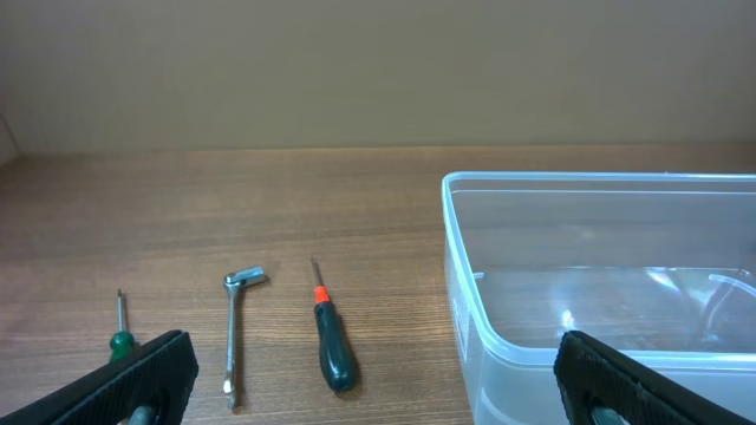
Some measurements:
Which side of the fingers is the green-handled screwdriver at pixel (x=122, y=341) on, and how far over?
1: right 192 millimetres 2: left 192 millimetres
2
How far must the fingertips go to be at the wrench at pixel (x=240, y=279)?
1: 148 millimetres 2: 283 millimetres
2
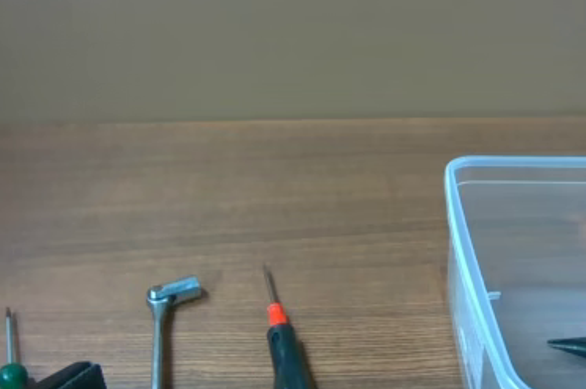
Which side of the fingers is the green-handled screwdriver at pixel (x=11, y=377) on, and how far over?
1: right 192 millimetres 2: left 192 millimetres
2
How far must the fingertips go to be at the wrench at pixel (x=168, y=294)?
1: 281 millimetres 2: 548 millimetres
1
